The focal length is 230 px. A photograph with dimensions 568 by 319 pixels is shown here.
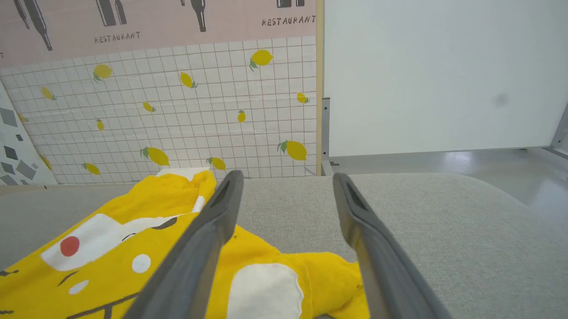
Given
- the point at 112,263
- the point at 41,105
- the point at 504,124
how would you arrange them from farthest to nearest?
the point at 504,124
the point at 41,105
the point at 112,263

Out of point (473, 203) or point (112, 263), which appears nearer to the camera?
point (112, 263)

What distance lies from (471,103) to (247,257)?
1.19 metres

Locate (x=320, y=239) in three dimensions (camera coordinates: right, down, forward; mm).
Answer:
(46, 100, 283)

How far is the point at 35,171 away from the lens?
101.7 cm

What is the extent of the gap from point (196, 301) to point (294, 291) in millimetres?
162

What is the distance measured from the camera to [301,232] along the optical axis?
0.30 m

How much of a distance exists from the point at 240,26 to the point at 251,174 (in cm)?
55.5

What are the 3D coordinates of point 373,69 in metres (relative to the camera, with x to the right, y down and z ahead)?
(0.370, -0.371, 0.933)

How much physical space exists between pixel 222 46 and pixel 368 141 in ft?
2.46

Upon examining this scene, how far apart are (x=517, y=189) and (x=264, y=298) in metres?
1.38

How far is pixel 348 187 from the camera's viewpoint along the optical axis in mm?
95

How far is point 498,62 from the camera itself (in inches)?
35.52

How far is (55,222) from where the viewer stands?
1.137ft

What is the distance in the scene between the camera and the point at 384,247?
2.71 inches

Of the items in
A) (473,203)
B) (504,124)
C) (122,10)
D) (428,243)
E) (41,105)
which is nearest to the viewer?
(428,243)

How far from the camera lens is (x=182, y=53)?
769 mm

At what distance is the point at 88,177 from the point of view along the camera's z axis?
1.02 meters

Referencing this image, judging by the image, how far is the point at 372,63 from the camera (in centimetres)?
92.1

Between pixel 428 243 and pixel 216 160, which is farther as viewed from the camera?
pixel 216 160

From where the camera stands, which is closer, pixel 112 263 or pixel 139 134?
pixel 112 263

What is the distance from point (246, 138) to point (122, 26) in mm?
567

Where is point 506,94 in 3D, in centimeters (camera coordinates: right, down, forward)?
(96.4, -28.0, 95.8)
